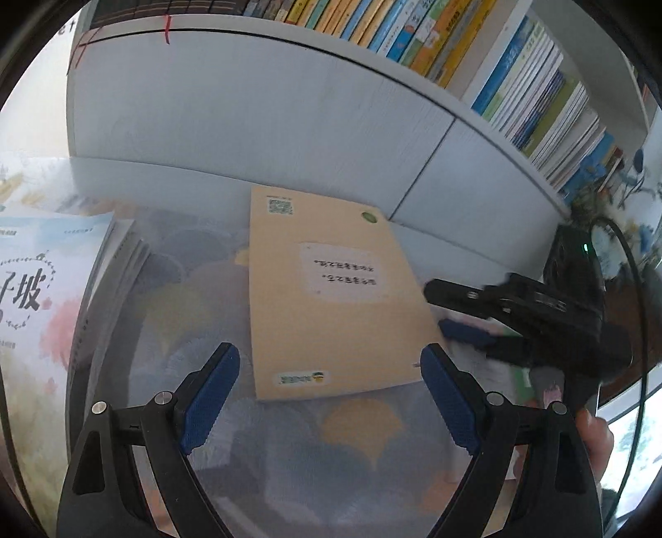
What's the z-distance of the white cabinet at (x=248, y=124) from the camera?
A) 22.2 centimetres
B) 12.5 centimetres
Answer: A) 22.2 centimetres
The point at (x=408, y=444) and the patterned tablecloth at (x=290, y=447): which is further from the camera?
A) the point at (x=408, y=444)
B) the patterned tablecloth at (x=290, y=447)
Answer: A) the point at (x=408, y=444)
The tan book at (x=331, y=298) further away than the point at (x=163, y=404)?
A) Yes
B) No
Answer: A) Yes
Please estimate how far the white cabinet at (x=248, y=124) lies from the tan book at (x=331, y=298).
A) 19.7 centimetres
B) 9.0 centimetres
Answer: A) 19.7 centimetres
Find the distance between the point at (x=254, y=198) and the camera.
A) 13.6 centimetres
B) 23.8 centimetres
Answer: B) 23.8 centimetres
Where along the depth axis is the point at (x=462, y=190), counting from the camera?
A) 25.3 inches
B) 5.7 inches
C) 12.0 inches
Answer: C) 12.0 inches
